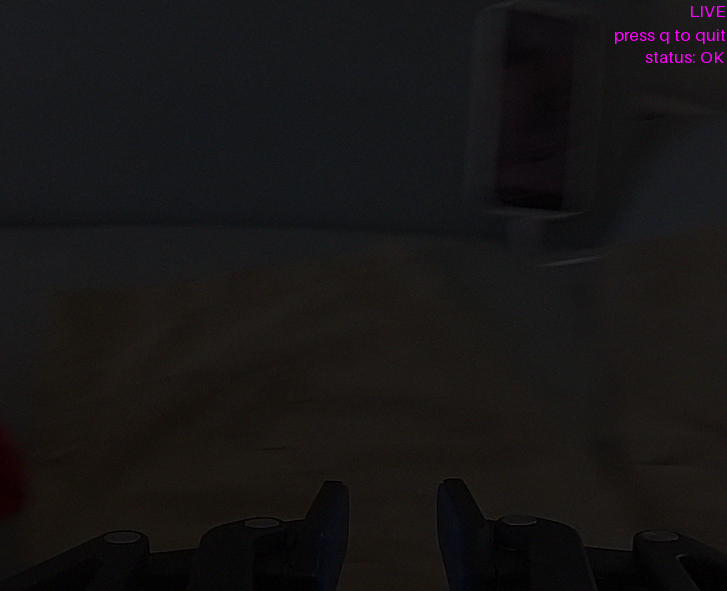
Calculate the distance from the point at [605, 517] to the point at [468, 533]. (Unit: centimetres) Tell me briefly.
About 22 cm, straight-line.
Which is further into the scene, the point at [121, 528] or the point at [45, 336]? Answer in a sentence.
The point at [45, 336] is the more distant one.
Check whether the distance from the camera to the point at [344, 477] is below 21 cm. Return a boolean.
false
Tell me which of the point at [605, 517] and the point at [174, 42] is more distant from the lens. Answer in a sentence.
My answer is the point at [174, 42].
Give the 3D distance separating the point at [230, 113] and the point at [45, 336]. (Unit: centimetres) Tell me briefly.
Estimated: 21 cm.
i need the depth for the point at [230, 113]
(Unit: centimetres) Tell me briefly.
Approximately 46 cm.
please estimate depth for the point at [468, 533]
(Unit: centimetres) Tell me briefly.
Depth: 10 cm.
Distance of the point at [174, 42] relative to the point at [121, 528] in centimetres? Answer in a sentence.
The distance is about 34 cm.
